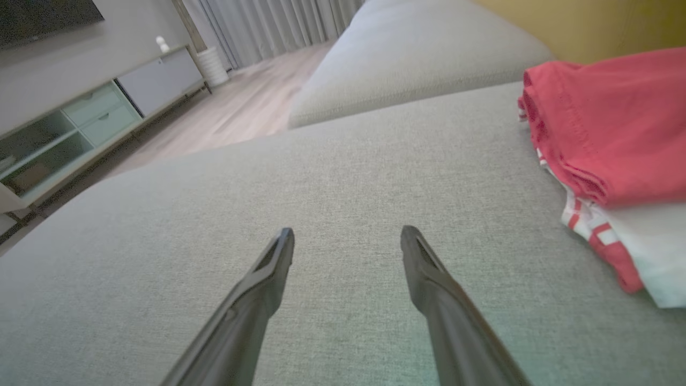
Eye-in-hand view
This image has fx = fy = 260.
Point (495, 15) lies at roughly 67 centimeters from the camera.
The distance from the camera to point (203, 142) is 169 centimeters.
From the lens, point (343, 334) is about 15 centimeters away.
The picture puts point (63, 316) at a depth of 23 centimeters.
